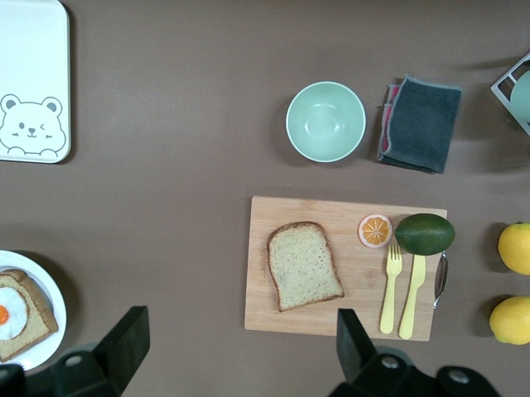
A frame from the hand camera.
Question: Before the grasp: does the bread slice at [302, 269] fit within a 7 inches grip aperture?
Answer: yes

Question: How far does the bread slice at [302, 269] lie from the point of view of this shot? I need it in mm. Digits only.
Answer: 531

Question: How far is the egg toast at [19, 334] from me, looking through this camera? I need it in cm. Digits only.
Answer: 54.5

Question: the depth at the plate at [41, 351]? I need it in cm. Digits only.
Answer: 56.9

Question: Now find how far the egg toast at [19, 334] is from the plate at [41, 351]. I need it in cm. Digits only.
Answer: 5.3

